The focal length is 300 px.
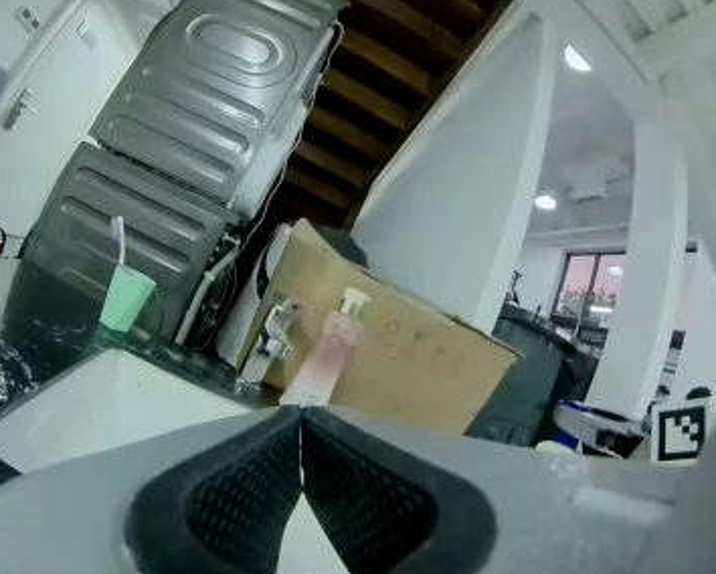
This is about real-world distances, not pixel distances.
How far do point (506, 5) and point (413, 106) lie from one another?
826 mm

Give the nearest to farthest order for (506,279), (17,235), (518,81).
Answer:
(506,279), (518,81), (17,235)

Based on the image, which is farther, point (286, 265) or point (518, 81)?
point (518, 81)

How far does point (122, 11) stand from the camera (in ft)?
4.880

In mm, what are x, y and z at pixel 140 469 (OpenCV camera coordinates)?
(-52, 48, 59)

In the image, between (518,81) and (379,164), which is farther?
(379,164)

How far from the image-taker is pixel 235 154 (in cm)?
73.9

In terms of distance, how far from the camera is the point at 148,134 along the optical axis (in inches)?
25.36

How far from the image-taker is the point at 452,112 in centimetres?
181.5

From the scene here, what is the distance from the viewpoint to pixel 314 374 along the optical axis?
497 mm

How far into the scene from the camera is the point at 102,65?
1684 mm

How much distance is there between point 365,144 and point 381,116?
0.883 feet

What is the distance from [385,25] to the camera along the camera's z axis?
1.385m

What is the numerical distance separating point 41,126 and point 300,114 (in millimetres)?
2355

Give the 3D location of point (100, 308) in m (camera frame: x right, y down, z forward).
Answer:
(-0.444, 0.048, 0.419)

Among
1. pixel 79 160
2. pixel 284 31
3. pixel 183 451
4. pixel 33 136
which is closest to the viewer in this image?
pixel 183 451

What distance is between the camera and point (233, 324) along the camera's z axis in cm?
145.3

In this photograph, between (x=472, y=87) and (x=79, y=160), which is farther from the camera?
(x=472, y=87)

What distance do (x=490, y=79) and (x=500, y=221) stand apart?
3.404 ft

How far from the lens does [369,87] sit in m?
1.766

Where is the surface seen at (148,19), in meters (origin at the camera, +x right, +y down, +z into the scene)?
(-1.846, -2.500, 1.779)

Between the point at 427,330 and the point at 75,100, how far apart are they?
10.311 ft

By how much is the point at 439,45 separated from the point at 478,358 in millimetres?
1681
